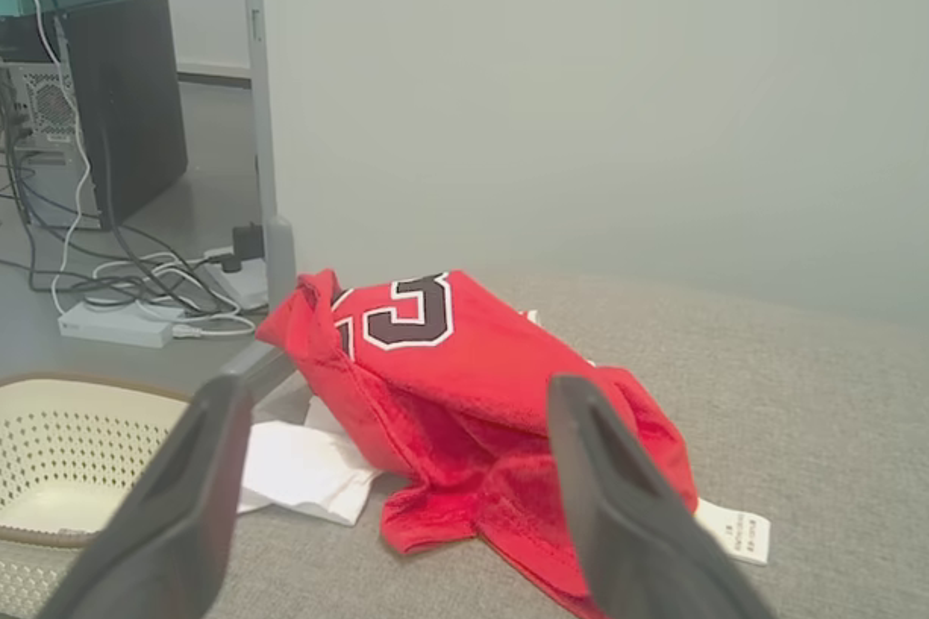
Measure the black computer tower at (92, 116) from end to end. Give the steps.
Physical size ~ 44.1 cm
Edges: (74, 8), (111, 225)
Size in the image = sqrt((111 - 74)**2 + (225 - 8)**2) = 220 px
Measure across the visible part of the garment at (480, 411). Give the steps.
Physical size ~ 11.8 cm
Edges: (397, 550), (533, 324)
Size in the image = sqrt((533 - 397)**2 + (550 - 324)**2) = 264 px
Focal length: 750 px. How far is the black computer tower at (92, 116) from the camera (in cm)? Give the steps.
Distance from the camera = focal length * physical size / size in the image = 750 * 44.1 / 220 = 150.3 cm
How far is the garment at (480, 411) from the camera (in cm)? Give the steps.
Distance from the camera = focal length * physical size / size in the image = 750 * 11.8 / 264 = 33.5 cm
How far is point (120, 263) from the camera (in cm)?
148.8
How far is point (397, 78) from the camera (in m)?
0.844
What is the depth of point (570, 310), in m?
0.494
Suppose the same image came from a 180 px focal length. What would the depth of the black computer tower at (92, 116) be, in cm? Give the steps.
Distance from the camera = focal length * physical size / size in the image = 180 * 44.1 / 220 = 36.1 cm
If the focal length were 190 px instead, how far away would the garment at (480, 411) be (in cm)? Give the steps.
Distance from the camera = focal length * physical size / size in the image = 190 * 11.8 / 264 = 8.5 cm
